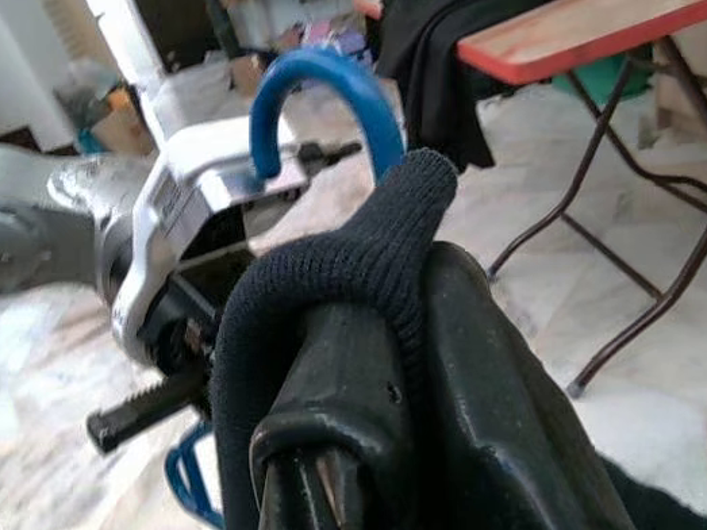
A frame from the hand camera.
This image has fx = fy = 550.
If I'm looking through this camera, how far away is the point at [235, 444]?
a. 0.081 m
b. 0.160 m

a

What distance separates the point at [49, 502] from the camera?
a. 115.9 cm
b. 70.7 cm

a

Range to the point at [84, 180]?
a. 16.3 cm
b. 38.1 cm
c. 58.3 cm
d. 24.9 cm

d

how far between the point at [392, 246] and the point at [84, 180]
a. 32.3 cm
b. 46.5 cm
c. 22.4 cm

c

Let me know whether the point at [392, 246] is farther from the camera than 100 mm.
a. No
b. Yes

a

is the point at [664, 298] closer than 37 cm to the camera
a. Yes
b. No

b

